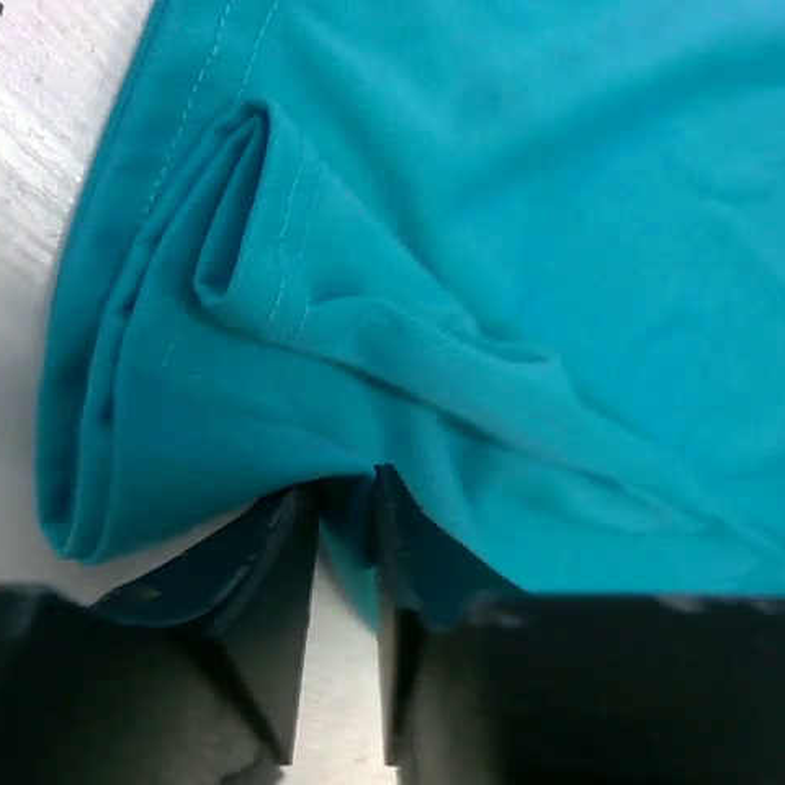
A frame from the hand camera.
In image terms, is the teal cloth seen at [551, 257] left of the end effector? no
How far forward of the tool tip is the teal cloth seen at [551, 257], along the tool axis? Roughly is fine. around 7 cm
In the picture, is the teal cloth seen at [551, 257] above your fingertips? yes
